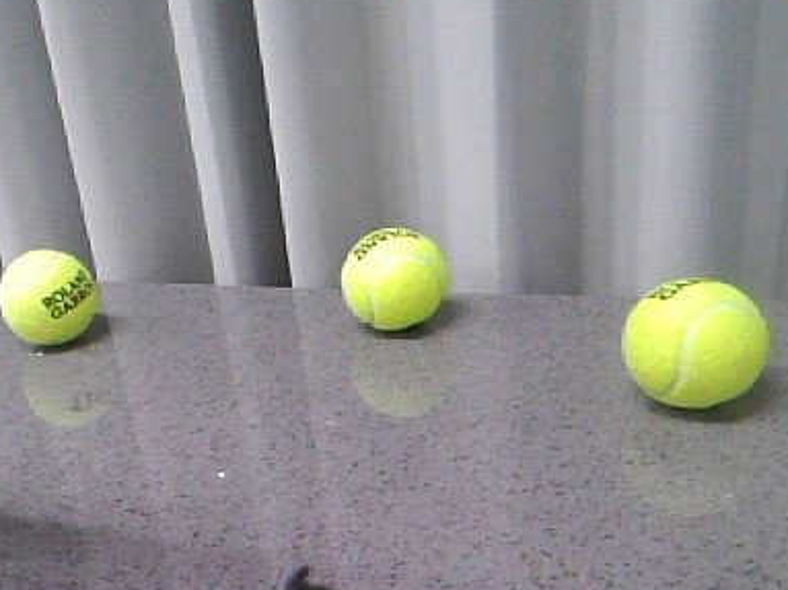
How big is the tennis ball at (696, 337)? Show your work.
Real span: about 6.4 cm
Endpoints: (696, 278), (696, 408)
Span in the image = 408 - 278 = 130 px
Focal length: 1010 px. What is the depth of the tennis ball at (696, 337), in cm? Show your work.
Distance from the camera = focal length * real span / span in the image = 1010 * 6.4 / 130 = 49.7 cm
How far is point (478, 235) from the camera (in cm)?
71.0
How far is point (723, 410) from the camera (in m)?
0.523
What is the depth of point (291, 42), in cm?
69.8
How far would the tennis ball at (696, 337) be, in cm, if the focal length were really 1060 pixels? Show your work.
Distance from the camera = focal length * real span / span in the image = 1060 * 6.4 / 130 = 52.2 cm
